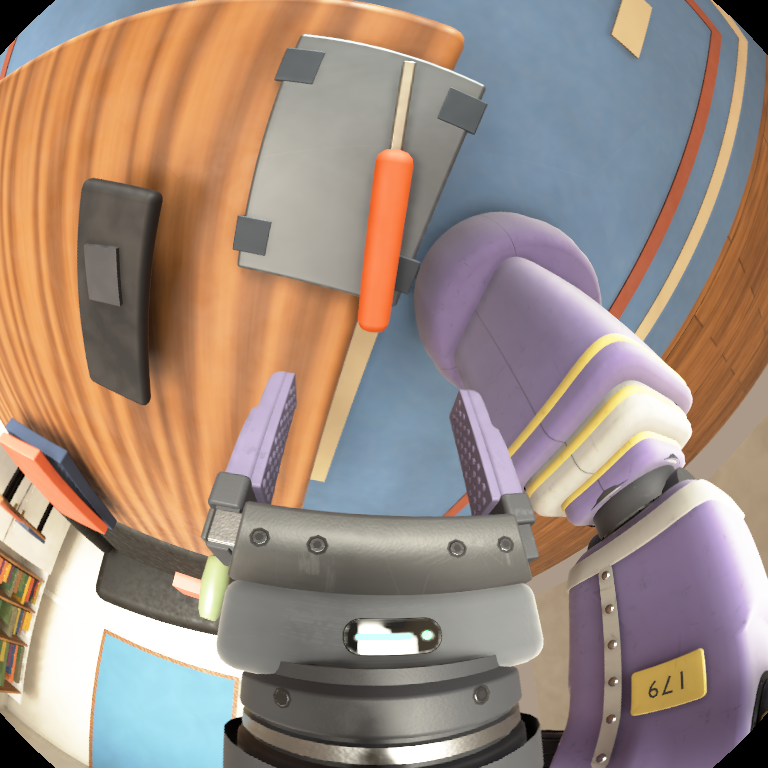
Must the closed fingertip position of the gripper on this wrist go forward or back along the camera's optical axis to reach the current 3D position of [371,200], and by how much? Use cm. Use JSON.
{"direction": "forward", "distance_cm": 4.6}

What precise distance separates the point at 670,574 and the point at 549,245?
0.52m

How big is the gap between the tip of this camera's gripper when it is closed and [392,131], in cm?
17.6

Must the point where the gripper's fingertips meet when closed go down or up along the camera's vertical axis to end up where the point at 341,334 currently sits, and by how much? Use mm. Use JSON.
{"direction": "up", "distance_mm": 50}

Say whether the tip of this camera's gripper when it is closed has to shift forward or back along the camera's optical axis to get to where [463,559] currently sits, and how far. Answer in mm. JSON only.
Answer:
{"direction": "back", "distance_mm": 71}

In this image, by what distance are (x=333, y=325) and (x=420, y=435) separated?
0.82m

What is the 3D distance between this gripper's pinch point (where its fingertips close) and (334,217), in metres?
0.15

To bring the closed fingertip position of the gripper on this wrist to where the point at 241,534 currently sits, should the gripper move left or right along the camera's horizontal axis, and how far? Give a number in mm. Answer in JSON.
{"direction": "left", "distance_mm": 28}

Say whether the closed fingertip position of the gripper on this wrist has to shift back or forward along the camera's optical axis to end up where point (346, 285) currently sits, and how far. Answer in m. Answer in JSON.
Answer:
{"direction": "forward", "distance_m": 0.104}

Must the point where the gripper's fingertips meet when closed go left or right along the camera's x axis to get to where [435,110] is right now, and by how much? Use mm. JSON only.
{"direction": "right", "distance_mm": 39}

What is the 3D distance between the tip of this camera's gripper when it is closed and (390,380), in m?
0.75

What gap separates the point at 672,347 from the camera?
834 millimetres

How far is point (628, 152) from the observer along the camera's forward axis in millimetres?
437

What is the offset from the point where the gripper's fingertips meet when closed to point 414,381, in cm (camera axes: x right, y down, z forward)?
(9.2, -1.2, 75.8)

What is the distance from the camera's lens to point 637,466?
8.62 inches

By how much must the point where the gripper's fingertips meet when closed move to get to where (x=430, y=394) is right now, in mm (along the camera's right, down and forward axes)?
(145, 27, 791)

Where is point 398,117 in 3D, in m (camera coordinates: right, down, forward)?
(0.010, -0.176, 0.147)

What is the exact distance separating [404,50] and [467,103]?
0.06 metres

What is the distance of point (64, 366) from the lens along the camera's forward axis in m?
0.27

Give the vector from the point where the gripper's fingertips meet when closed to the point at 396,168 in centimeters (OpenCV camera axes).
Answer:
(1.1, -14.0, 2.7)
